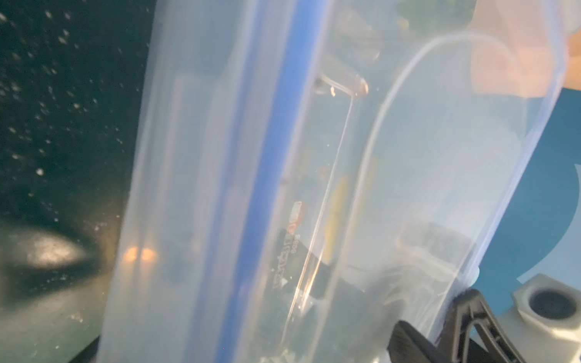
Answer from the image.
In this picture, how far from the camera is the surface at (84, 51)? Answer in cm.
7.1 cm
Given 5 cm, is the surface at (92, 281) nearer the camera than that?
No
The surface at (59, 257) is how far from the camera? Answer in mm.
84 mm
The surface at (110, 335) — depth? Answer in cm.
9.9 cm
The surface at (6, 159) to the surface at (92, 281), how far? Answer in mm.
53 mm
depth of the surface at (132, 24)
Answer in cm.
7.7 cm
